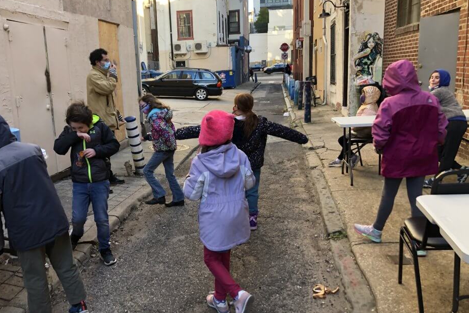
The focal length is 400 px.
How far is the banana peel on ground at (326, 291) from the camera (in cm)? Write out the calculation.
Endpoints: (312, 290), (339, 290)
Physical size ~ 22.9 cm
Apparent size = 339 - 312 = 27 px
Distance from the camera = focal length * physical size / apparent size = 400 * 22.9 / 27 = 339.3 cm
